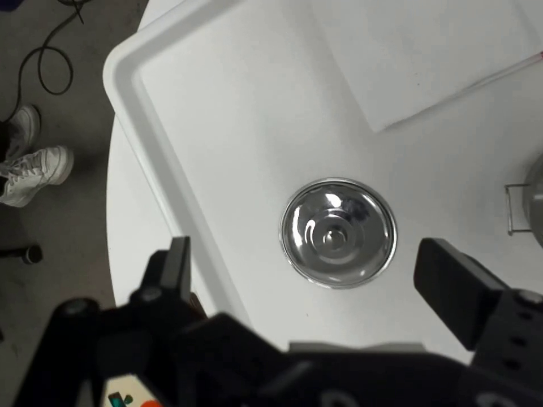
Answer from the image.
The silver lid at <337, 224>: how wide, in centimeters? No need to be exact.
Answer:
9 centimeters
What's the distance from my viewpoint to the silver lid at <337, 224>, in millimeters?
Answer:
347 millimeters
